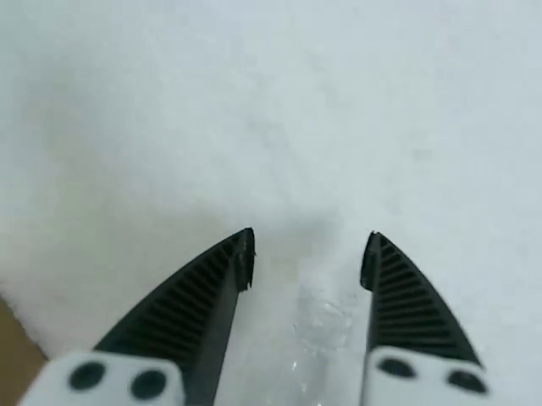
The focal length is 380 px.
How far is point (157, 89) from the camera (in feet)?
0.516

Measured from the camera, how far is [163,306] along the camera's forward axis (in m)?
0.097

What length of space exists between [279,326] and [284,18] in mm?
128

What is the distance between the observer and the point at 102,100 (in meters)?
0.162

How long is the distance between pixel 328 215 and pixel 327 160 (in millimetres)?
23

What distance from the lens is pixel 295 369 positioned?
0.554 ft

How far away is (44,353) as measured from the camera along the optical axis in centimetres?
17.6

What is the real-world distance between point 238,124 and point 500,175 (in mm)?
105

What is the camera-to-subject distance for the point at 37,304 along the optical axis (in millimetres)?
178

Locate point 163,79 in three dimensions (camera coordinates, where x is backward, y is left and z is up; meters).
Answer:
(-0.156, 0.047, 0.050)

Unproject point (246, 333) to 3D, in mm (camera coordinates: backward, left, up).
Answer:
(-170, 14, -58)

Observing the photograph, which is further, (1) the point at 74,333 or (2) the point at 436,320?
(1) the point at 74,333

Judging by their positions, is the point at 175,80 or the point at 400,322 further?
the point at 175,80

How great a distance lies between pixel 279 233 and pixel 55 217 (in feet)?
0.333

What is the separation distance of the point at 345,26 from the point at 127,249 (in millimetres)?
131

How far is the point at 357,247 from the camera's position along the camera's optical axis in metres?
0.159

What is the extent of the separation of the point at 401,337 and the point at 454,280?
0.261 ft

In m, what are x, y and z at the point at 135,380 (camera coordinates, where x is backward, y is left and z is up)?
(-0.073, 0.027, -0.034)

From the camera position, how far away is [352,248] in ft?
0.522

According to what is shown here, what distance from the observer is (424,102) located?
148mm

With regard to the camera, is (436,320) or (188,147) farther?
(188,147)
